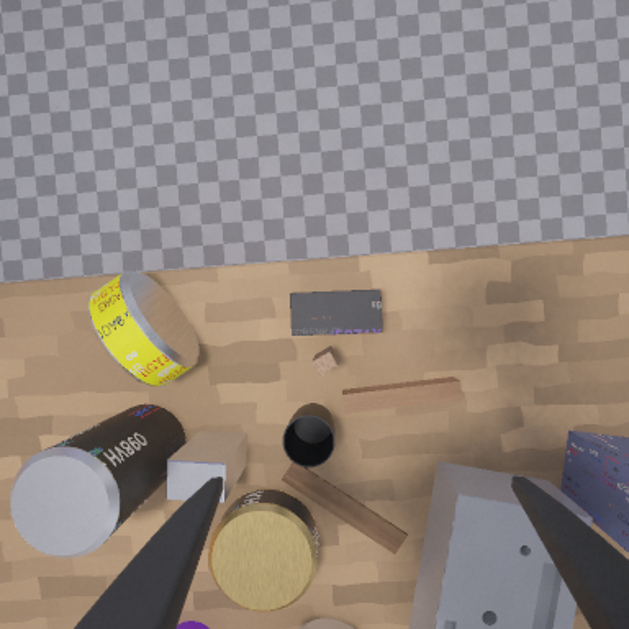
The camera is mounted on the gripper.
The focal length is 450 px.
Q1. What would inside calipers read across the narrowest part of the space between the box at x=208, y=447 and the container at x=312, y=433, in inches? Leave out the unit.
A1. 1.4

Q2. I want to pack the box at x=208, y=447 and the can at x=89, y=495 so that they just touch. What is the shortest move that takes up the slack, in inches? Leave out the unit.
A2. 0.4

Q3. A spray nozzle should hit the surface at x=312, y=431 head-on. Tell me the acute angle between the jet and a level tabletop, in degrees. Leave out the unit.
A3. 89

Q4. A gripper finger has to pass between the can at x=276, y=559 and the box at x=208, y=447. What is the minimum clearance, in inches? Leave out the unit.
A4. 0.8

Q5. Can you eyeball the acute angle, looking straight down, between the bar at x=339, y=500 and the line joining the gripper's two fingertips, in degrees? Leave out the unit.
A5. 33

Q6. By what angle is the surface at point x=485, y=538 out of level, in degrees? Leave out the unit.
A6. 0

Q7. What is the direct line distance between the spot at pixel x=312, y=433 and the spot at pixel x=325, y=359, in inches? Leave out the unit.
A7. 3.3

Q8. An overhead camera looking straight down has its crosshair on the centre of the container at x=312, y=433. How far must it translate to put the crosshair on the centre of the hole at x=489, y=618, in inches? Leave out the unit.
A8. 6.7

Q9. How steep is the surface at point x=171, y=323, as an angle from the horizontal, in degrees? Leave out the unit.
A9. 90

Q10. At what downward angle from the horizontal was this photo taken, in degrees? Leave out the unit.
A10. 86

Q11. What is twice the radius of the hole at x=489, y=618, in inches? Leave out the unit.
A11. 0.4

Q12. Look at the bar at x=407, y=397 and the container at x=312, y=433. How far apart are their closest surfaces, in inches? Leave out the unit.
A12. 0.4

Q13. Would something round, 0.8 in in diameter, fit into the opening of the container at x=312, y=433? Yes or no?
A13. yes

